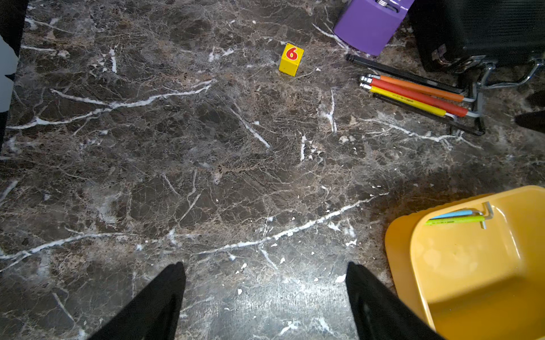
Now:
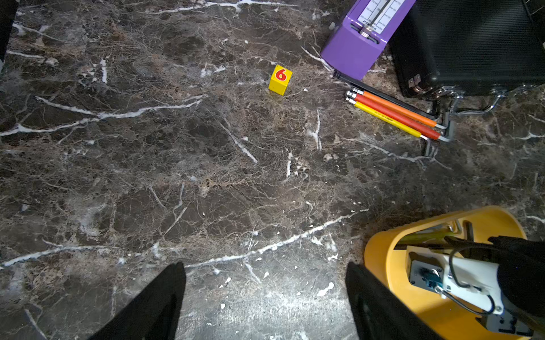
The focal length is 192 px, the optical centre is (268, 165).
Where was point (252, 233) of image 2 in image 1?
[267, 219]
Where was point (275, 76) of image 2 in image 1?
[286, 56]
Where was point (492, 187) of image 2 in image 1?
[528, 167]
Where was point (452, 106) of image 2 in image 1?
[481, 78]
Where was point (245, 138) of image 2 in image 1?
[256, 122]
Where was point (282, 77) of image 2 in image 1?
[293, 56]
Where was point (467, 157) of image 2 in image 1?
[498, 134]
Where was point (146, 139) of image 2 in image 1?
[158, 127]
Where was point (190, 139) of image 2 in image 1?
[201, 126]
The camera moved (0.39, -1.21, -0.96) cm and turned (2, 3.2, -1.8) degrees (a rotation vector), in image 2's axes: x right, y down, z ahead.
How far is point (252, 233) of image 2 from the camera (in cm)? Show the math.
Match in image 1: (267, 219)
Lens distortion: small
With the camera's turn undone = (267, 219) rotated by (-2, -3.2, 1.8) degrees = (254, 226)
Parallax in y = 226 - 233 = -7 px, too small to triangulate
Depth ≈ 28.4 cm
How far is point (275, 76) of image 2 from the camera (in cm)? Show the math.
Match in image 1: (286, 56)
Lens distortion: small, but non-square pixels can throw off triangulation
Depth ≈ 31.5 cm
